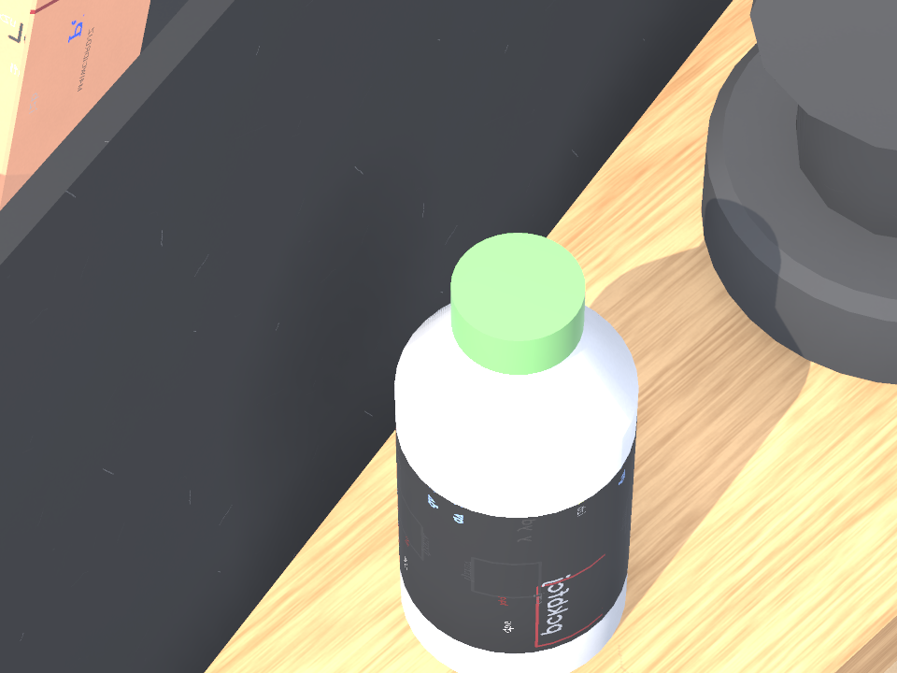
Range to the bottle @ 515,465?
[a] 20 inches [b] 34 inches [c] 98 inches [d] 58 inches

b

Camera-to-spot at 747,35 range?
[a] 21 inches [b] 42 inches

b

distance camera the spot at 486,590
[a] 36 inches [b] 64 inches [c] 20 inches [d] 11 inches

a

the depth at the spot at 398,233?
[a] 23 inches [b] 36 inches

b

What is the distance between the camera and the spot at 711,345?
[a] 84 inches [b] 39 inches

b

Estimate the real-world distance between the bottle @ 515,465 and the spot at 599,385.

1 inch

